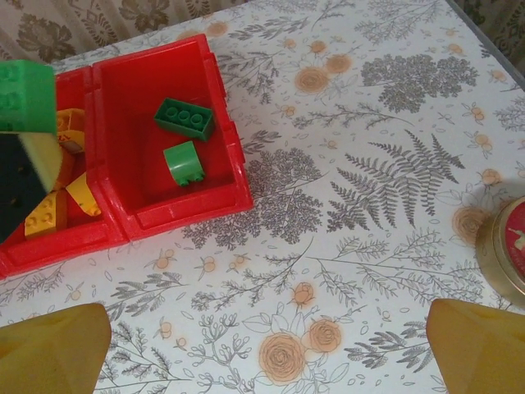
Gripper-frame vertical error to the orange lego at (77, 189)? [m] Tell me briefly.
Shift 0.06 m down.

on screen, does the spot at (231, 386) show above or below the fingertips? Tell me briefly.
The spot at (231, 386) appears below the fingertips in the image.

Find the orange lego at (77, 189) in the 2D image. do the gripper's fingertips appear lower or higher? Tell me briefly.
The gripper's fingertips are lower in the 2D image.

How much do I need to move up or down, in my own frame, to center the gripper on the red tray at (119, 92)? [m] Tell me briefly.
I'd say 0.03 m up.

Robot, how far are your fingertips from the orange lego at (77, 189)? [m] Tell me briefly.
Something like 0.30 m.

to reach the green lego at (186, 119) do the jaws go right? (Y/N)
N.

